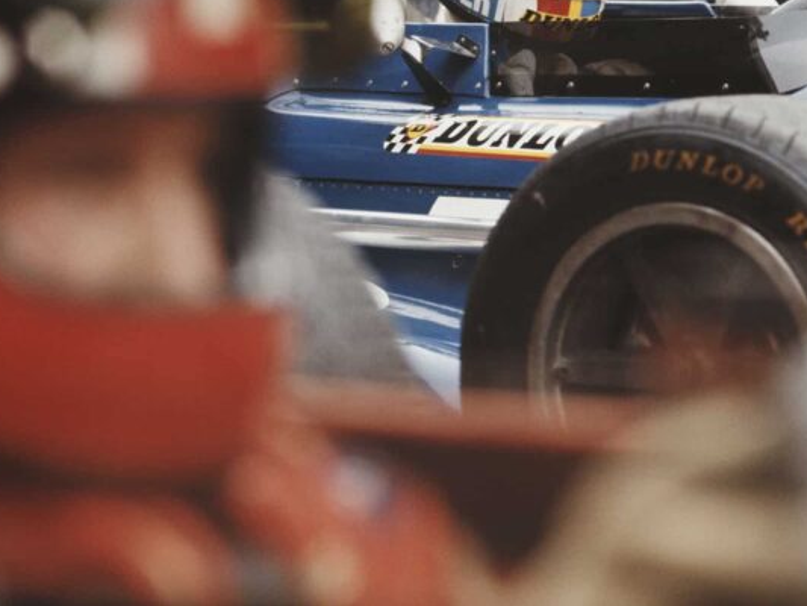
From where this photo was taken, how far away is the spot at x=226, y=103 in m? Round it.
Answer: 2.5
Between the wheel rim and the 'dunlop' decal on car at x=485, y=137, which is at greater depth?
Answer: 'dunlop' decal on car
Out of the spot at x=74, y=312 and the spot at x=582, y=217, which is closer in?
Answer: spot at x=74, y=312
distance from camera to the spot at x=77, y=174 in m? Round it.
Answer: 2.4
Please compute the straight-line distance between the 'dunlop' decal on car at x=485, y=137 and the wheel rim at x=663, y=300. I need it in m. Round it.
Answer: 0.9
Please give distance of the spot at x=74, y=312 from the spot at x=582, y=217. I need it in m. Round it.
Answer: 1.4
